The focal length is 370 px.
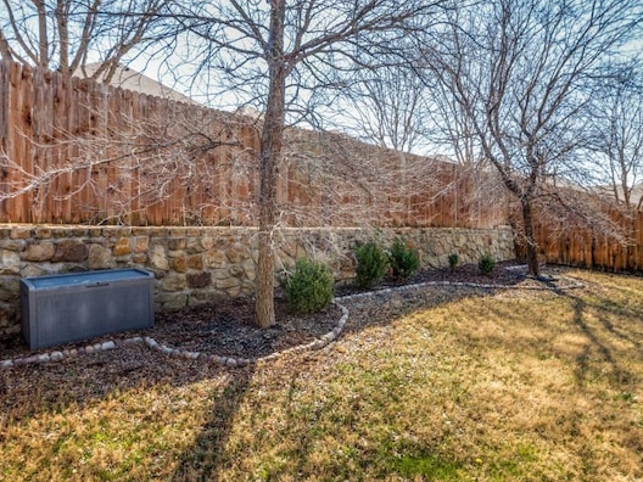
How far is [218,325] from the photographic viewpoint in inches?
152

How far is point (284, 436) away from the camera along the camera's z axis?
2.17 meters

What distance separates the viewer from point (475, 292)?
19.8 ft

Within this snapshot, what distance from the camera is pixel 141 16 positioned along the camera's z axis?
10.00 feet

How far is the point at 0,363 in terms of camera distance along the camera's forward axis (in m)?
2.76

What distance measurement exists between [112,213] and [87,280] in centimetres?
106

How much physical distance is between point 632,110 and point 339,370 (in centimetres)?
1165

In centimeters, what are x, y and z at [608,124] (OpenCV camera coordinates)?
(605, -246, 796)

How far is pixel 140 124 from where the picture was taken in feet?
13.3

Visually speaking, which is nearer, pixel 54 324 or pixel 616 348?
pixel 54 324

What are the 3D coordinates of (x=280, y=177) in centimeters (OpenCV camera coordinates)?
(-60, -94, 539)

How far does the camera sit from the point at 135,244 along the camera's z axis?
13.4ft

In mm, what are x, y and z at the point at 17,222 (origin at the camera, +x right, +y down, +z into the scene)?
(-2999, -186, 3570)

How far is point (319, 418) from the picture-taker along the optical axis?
7.77 feet

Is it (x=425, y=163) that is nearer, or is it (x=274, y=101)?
(x=274, y=101)

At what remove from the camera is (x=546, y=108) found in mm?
7160

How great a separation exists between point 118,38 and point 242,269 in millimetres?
2923

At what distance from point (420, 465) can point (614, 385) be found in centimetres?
214

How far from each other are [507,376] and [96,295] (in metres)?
3.66

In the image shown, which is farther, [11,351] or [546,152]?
[546,152]

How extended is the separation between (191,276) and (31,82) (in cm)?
256

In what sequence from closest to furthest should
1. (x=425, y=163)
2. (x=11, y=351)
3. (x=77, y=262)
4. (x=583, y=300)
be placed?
(x=11, y=351) → (x=77, y=262) → (x=583, y=300) → (x=425, y=163)

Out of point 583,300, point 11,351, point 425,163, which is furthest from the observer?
point 425,163
